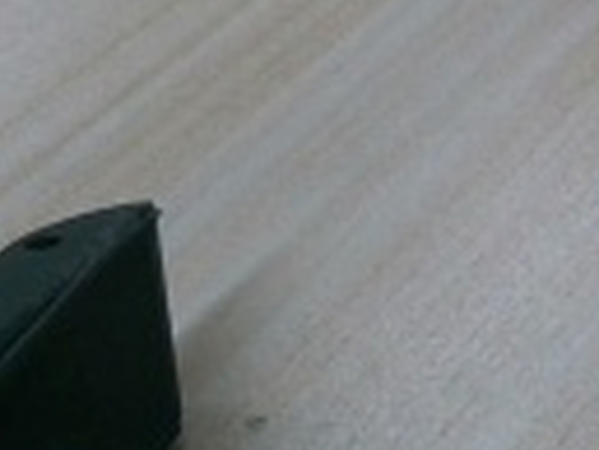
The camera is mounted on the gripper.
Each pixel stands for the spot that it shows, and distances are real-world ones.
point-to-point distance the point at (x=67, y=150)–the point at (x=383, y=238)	38 millimetres.
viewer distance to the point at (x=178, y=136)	121 millimetres.
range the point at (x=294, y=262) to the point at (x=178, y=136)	22 millimetres.
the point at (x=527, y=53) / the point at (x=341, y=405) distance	47 millimetres.
